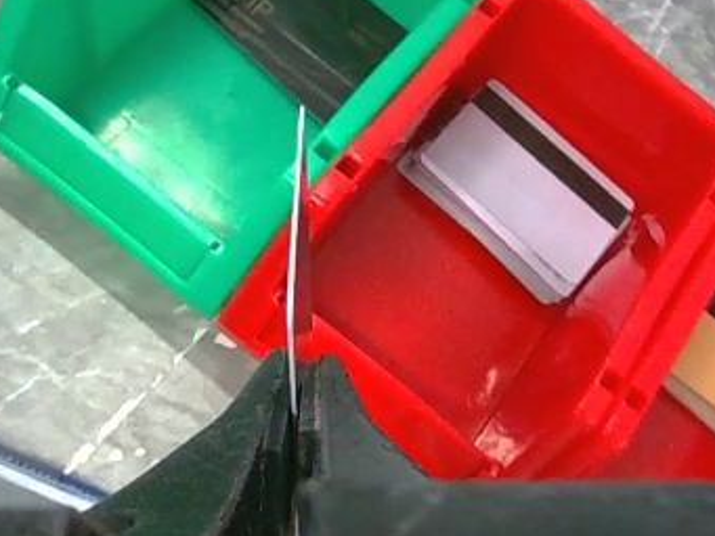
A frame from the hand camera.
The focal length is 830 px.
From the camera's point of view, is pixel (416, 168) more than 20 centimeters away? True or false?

True

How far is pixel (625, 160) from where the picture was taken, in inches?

14.1 inches

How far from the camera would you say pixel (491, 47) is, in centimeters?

34.5 centimeters

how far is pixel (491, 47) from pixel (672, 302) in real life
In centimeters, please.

13.0 centimeters

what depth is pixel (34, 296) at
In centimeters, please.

31.1 centimeters

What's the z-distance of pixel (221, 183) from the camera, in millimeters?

343 millimeters

